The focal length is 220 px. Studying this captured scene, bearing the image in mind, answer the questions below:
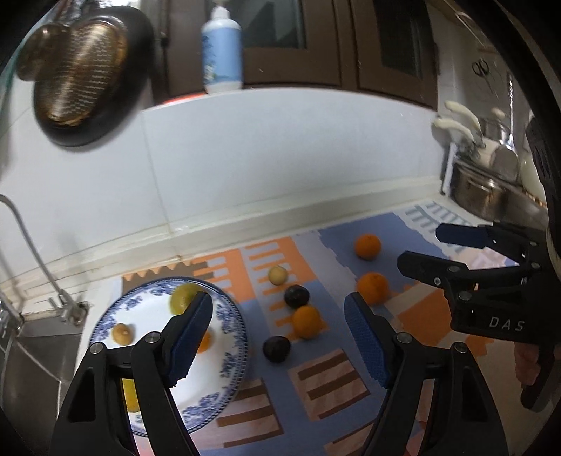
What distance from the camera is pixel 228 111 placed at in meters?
0.267

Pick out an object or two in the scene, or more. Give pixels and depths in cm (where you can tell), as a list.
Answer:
- steel pot [484,189]
- pale yellow fruit [278,275]: 27.3 cm
- blue-and-white plate [230,361]: 18.3 cm

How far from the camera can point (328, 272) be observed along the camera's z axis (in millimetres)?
295

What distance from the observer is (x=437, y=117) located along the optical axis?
0.390 metres

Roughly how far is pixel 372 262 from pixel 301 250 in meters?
0.114

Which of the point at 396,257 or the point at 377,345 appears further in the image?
the point at 396,257

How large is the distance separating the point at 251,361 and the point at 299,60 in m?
0.479

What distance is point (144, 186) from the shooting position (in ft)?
0.912

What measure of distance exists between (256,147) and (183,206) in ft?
0.484

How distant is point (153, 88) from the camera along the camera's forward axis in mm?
249

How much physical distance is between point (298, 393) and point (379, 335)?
0.135m

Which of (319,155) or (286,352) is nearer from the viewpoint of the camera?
(286,352)

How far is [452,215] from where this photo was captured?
1.301ft

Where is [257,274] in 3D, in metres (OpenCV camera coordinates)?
(-0.030, 0.051, 0.301)

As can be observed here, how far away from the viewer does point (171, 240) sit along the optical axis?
325 mm

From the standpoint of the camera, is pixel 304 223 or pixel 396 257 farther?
pixel 304 223

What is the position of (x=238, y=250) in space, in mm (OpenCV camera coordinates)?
(-63, 20, 341)

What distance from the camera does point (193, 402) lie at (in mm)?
145
